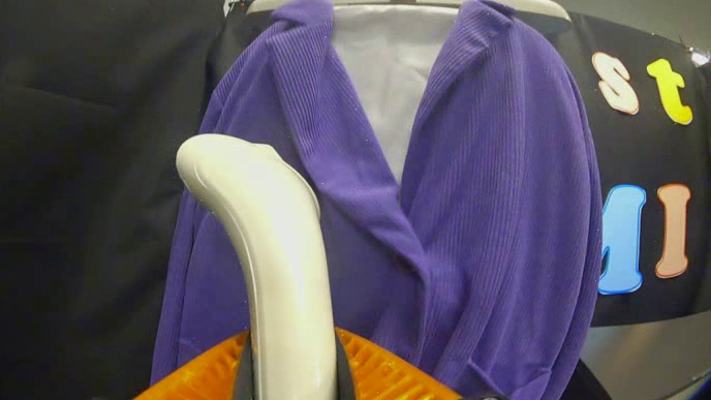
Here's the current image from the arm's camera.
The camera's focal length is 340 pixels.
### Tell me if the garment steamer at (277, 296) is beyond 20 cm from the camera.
No.

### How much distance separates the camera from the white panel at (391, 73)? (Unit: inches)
10.8 in.

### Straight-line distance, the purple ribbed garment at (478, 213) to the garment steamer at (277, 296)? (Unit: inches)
6.5 in.

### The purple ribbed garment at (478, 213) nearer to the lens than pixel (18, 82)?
Yes.

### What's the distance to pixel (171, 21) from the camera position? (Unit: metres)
0.775 m.

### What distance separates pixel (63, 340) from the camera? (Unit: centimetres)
49.4 cm.

